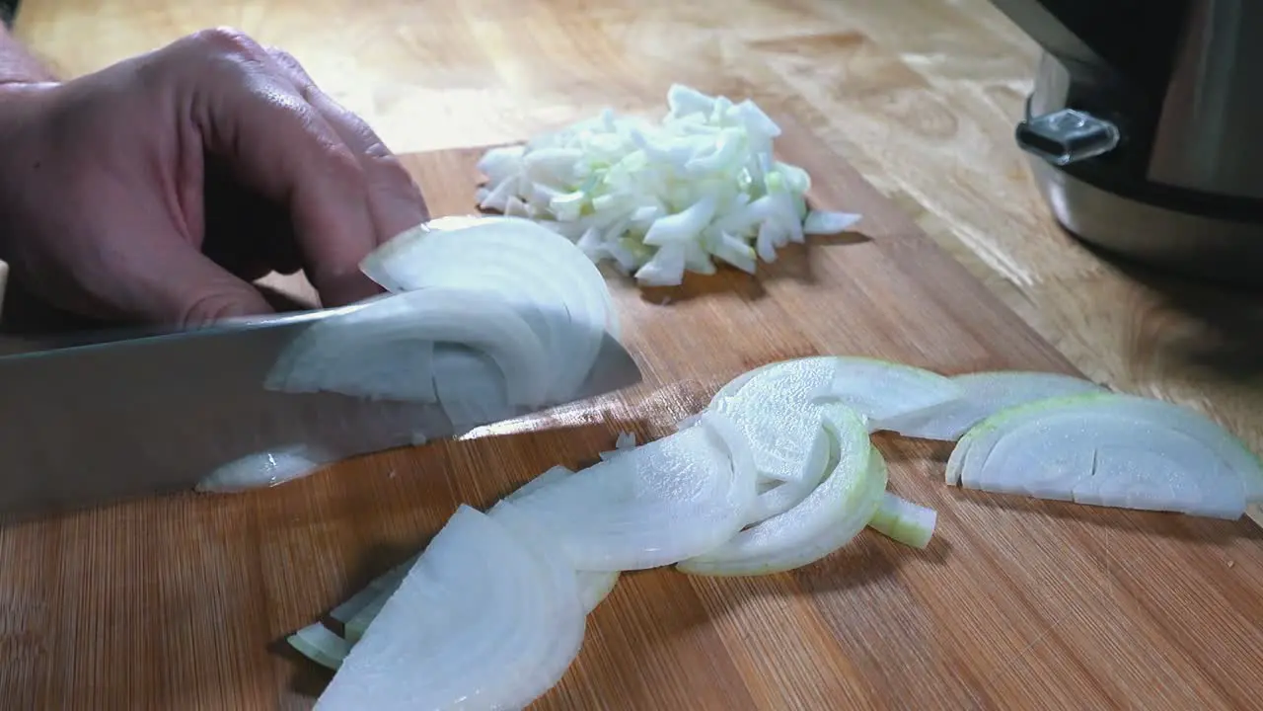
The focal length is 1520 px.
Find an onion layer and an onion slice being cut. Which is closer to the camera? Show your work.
Onion layer: pixel (468, 624), depth ~ 33.0 cm
Onion slice being cut: pixel (411, 334), depth ~ 37.3 cm
Depths: 33.0 < 37.3
Closer: onion layer
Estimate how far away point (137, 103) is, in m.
0.384
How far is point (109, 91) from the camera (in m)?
0.384
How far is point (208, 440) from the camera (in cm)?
36.4
